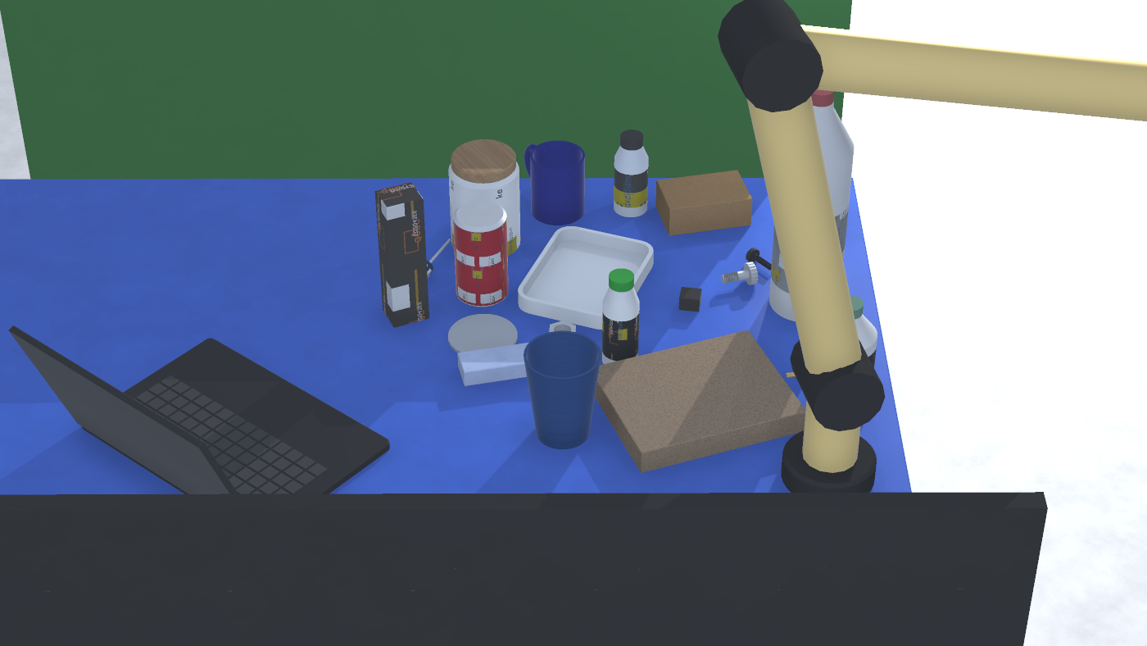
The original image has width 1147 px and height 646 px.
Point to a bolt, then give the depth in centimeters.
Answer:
[742, 275], 277.2 centimeters

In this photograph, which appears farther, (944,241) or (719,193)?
(944,241)

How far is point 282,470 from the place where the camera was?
2.487m

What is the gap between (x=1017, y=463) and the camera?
12.242ft

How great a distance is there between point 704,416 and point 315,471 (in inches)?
17.64

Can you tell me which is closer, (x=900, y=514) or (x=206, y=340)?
(x=900, y=514)

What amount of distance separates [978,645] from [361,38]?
1.506 metres

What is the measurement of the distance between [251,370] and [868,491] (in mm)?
747

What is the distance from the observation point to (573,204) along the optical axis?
2877 mm

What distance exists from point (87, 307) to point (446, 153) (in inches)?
26.36

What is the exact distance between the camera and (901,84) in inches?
84.62

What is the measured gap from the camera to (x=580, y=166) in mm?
2852

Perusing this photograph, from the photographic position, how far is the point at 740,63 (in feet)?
6.883

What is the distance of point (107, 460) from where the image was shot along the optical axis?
2519 millimetres

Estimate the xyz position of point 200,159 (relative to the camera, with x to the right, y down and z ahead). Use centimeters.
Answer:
(-54.6, -23.9, 321.9)

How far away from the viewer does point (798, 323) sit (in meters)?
2.339

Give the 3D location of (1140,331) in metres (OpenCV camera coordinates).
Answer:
(1.035, 0.016, 4.020)
